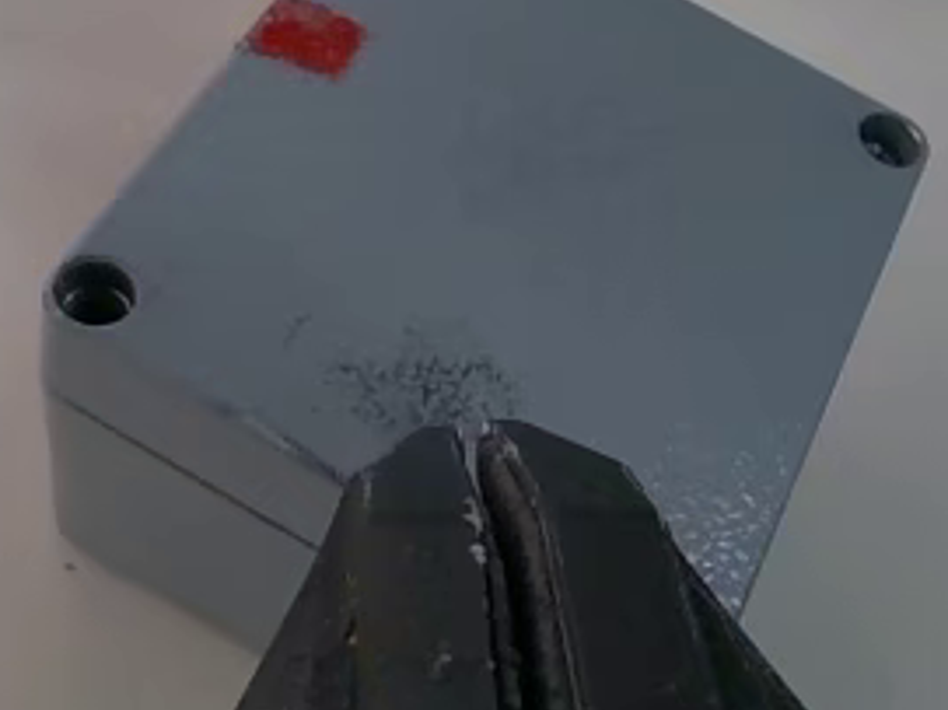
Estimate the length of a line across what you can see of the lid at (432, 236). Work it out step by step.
True size ≈ 7.0 cm
Endpoints: (193, 109), (810, 439)
Apparent size = √((810 - 193)² + (439 - 109)²) = 700 px
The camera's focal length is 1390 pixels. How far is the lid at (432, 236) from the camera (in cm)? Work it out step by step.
Depth = focal length × true size / apparent size = 1390 × 7.0 / 700 = 13.9 cm
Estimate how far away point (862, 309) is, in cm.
14.5
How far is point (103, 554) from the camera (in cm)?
16.9
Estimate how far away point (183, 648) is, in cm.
17.0
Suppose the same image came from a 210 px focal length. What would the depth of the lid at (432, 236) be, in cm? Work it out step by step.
Depth = focal length × true size / apparent size = 210 × 7.0 / 700 = 2.1 cm
